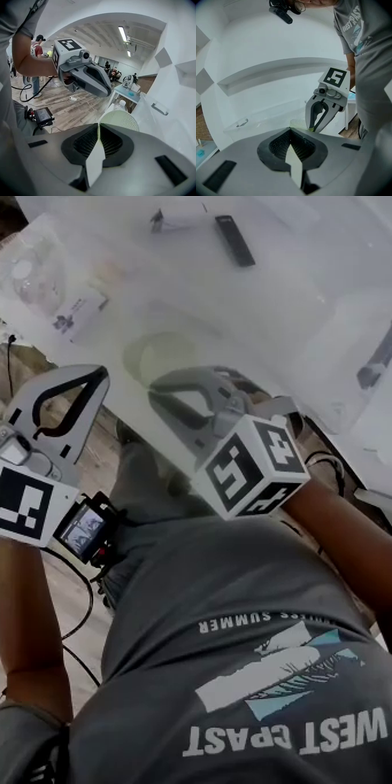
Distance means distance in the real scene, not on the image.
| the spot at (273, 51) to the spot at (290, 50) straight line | 0.163 m |
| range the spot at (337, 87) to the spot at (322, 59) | 0.716 m |
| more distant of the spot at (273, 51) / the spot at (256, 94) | the spot at (256, 94) |
